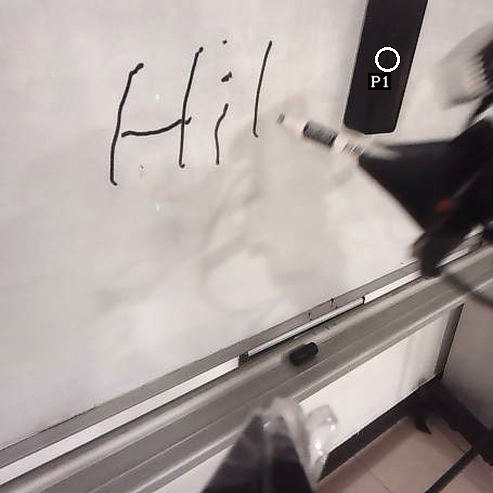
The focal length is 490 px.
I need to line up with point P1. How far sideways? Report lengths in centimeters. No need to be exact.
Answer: 7 to the right
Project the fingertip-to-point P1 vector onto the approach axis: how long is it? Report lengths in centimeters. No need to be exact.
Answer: 39
